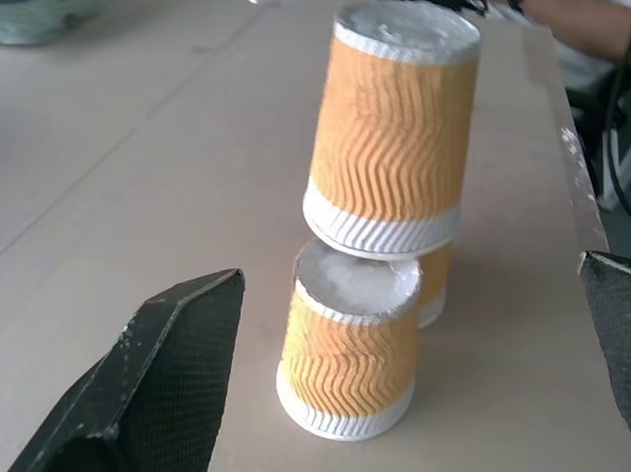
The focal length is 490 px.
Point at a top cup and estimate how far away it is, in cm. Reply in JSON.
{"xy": [383, 195], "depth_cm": 18.1}
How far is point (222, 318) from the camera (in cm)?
8.8
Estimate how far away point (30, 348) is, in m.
0.243
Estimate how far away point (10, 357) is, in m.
0.238
